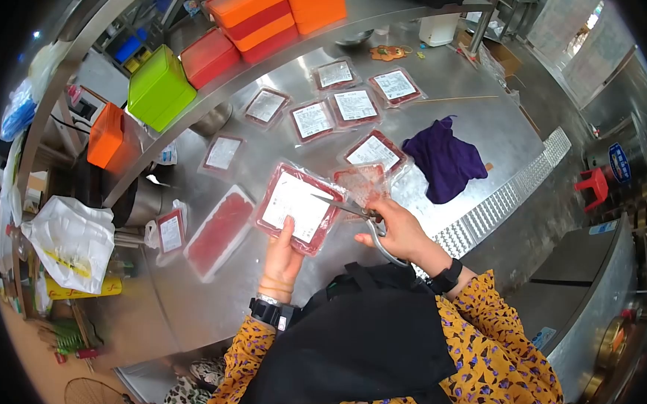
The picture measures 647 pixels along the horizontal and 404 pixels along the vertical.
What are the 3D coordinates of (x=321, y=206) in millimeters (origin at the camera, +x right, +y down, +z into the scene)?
(-3, 8, 401)

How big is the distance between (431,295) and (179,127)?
0.597m

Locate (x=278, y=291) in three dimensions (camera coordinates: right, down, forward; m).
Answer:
(-0.082, 0.160, 0.379)

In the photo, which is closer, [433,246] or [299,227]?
[433,246]

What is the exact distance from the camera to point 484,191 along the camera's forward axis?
52.6 centimetres

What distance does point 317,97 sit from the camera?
0.645 meters

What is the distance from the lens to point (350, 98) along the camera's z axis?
620mm

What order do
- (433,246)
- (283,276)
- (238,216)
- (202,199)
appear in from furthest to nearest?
1. (202,199)
2. (238,216)
3. (283,276)
4. (433,246)

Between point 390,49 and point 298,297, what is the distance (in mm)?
888

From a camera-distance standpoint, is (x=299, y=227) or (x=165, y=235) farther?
(x=165, y=235)

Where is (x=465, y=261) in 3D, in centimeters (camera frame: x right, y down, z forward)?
(93.6, 38.3, 124.9)

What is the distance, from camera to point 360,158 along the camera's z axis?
1.931 ft

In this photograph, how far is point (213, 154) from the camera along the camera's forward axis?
670 mm

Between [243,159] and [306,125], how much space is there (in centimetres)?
21.2

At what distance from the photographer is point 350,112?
1.998 feet

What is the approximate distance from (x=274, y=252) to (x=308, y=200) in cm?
11.4

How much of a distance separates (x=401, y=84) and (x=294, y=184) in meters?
0.501

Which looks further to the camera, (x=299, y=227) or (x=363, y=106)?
(x=363, y=106)

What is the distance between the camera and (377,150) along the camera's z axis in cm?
58.3

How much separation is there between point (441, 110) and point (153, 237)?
1061mm

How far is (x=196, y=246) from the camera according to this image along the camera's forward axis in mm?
602

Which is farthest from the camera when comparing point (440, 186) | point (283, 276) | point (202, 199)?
point (202, 199)

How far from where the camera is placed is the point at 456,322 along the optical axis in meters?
0.182
